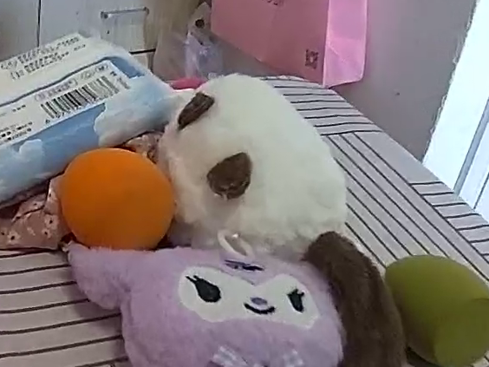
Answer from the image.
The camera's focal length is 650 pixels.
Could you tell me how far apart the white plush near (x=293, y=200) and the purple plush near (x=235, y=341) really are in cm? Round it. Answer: Estimated: 6 centimeters.
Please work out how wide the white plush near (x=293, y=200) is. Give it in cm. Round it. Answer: That'd be about 7 centimeters.
